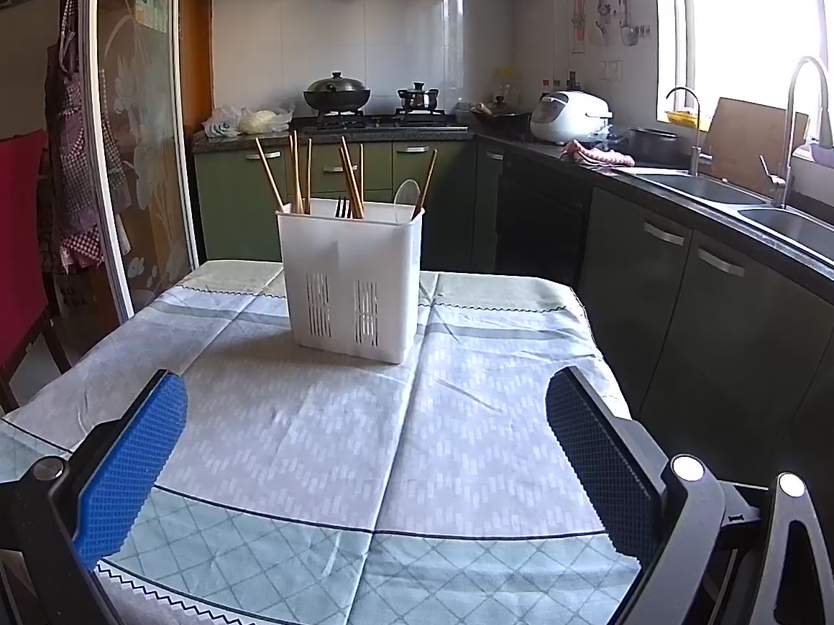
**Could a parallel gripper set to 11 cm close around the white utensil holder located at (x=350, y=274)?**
no

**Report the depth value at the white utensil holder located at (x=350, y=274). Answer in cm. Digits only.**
43.9

